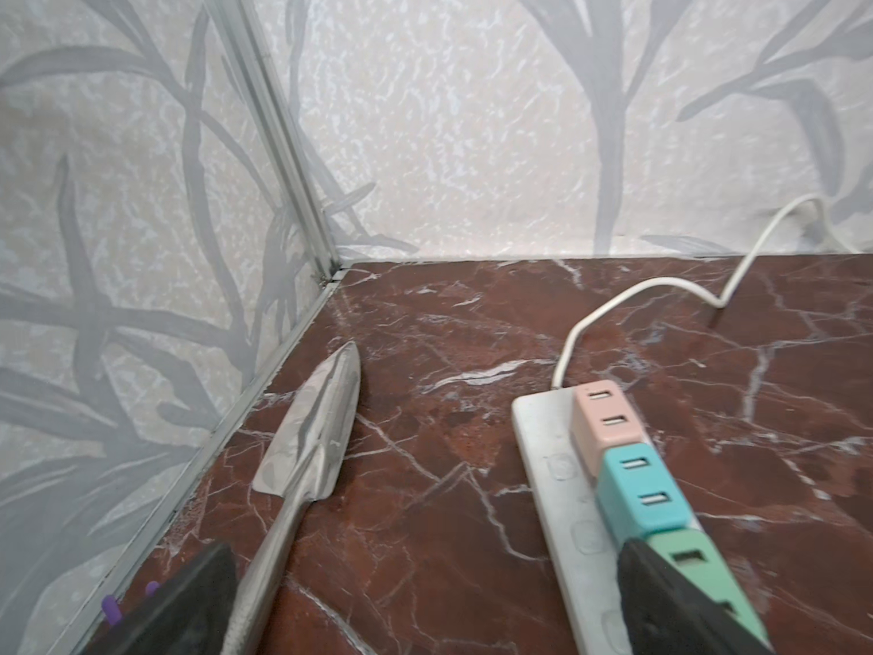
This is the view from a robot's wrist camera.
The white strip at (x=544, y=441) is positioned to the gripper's right.
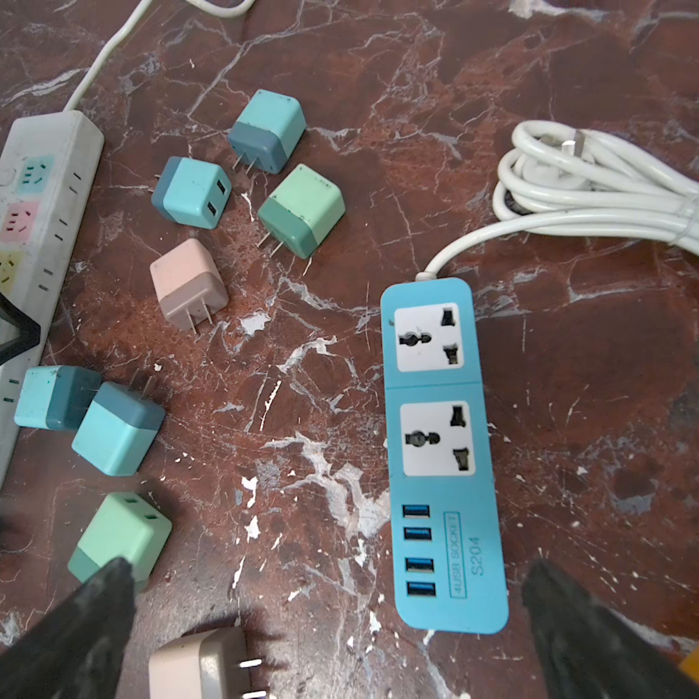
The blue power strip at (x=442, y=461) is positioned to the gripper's right.
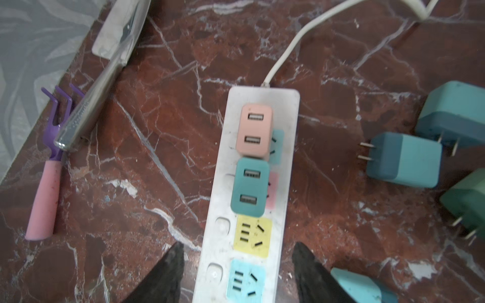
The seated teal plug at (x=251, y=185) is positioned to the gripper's right.
